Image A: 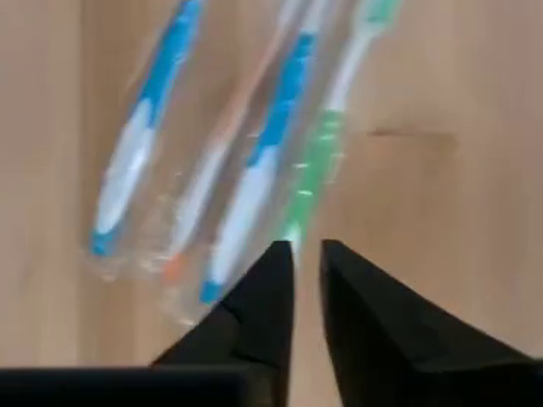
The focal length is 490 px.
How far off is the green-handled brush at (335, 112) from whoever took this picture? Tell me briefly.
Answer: I'd estimate 202 millimeters.
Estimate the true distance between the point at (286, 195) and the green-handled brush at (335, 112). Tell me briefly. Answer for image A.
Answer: Estimated: 40 millimeters.
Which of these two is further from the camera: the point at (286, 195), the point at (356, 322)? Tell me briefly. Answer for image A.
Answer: That's the point at (286, 195).
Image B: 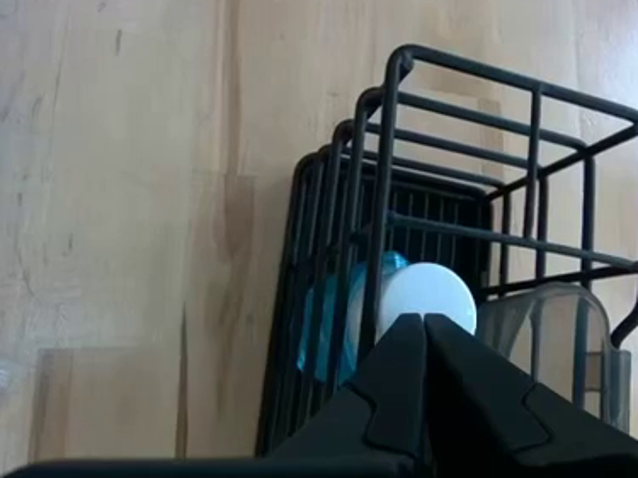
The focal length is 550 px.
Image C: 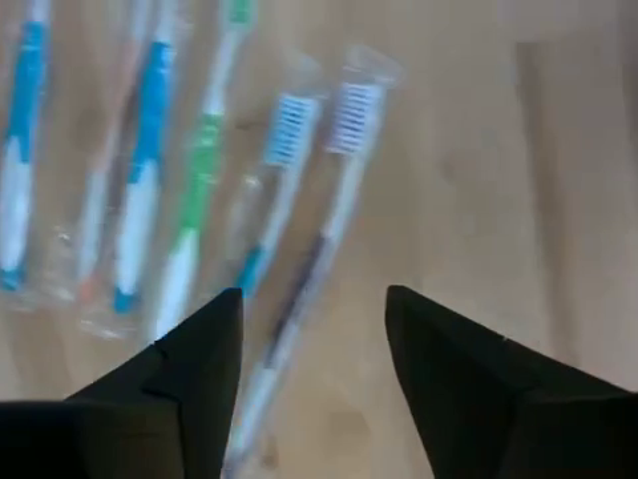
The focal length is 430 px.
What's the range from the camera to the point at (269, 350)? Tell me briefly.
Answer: Close to 203 millimeters.
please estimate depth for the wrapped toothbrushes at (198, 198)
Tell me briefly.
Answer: Approximately 188 millimeters.
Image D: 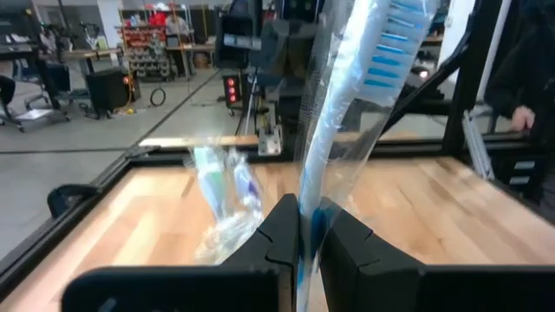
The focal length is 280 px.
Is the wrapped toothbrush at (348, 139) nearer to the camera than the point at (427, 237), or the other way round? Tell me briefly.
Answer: The wrapped toothbrush at (348, 139) is closer to the camera.
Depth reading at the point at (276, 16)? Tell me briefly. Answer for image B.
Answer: Roughly 227 millimeters.
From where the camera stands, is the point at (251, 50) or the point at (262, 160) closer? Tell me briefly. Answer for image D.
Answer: Looks like the point at (251, 50).
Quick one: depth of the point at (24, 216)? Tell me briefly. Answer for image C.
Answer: 187 millimeters.
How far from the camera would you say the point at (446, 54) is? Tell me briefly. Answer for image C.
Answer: Estimated at 185 millimeters.
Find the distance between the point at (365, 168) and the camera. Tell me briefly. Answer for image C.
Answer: About 190 millimeters.
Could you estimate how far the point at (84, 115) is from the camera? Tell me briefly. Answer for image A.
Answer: The depth is 221 millimeters.
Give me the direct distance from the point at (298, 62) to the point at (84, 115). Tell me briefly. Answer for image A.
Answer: About 100 millimeters, straight-line.
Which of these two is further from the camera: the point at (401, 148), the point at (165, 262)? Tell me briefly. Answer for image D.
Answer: The point at (401, 148), I'd say.
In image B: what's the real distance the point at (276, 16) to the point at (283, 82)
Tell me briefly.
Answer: Just about 28 millimeters.
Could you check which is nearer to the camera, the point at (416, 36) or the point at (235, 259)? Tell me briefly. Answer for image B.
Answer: Should be the point at (235, 259).
